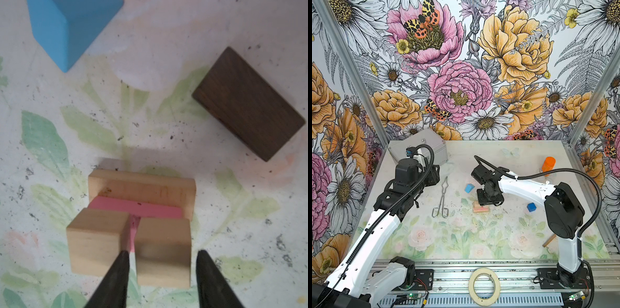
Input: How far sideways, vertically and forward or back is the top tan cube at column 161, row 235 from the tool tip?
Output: 1 mm right, 12 mm up and 5 mm forward to reach the top tan cube at column 161, row 235.
